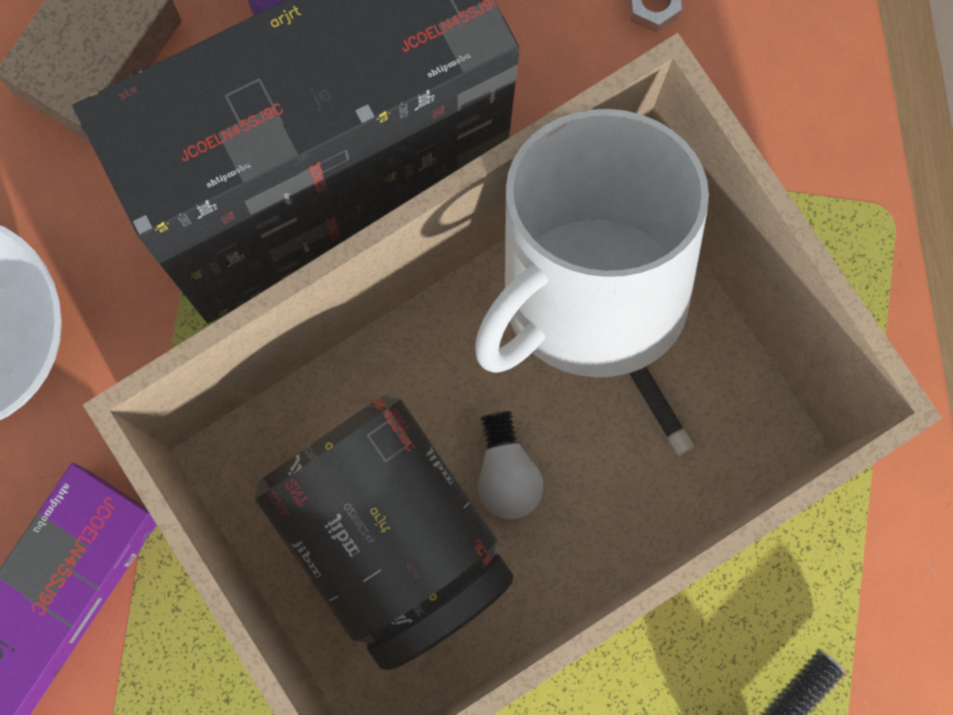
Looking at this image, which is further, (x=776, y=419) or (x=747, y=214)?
(x=776, y=419)

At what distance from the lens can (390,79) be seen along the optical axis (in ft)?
2.42

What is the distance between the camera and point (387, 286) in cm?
86.7

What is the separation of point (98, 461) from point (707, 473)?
31.1 cm

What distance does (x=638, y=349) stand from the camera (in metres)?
0.80

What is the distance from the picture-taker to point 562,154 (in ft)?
2.61

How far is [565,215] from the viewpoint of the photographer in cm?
84.1

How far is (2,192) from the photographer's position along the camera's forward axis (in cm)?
94.3

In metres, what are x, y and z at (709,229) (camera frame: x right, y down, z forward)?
(0.115, -0.063, 0.893)

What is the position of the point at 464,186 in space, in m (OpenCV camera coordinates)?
(-0.005, -0.073, 0.772)

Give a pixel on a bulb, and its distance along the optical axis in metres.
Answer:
[507,471], 0.890 metres

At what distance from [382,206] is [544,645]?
0.23 meters

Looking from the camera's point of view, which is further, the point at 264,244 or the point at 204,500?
the point at 204,500

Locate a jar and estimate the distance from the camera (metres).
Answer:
(385, 533), 0.791 metres

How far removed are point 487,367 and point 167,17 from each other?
0.958 feet

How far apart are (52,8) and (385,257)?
0.25 m

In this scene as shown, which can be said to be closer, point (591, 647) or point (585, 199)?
point (591, 647)

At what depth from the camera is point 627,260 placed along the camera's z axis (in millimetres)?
837

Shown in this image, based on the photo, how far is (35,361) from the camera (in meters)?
0.92
